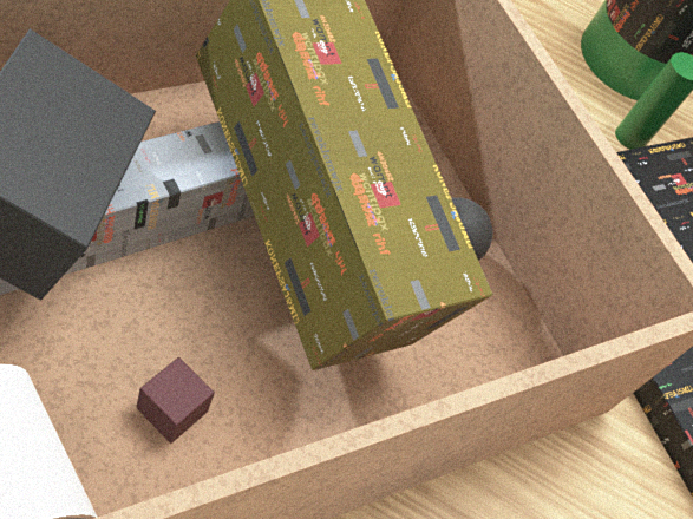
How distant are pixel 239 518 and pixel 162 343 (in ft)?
0.46

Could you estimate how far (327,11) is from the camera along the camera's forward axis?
48.4 centimetres

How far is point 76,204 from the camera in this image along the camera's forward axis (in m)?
0.42

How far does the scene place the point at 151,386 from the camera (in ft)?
1.51

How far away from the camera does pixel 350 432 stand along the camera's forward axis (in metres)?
0.38

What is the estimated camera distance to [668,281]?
18.85 inches

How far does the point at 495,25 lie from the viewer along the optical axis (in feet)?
1.81

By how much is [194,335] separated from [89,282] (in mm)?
65

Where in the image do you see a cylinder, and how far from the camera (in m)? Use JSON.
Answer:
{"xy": [660, 100], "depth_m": 0.643}

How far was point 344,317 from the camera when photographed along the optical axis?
445mm

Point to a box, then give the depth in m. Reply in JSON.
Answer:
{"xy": [33, 168], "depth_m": 0.415}

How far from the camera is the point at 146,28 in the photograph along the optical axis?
544 mm

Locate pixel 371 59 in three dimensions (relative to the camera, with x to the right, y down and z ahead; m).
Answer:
(0.013, -0.104, 0.485)

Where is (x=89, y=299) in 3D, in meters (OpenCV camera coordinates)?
(-0.141, 0.022, 0.505)

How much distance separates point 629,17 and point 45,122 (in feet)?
1.42
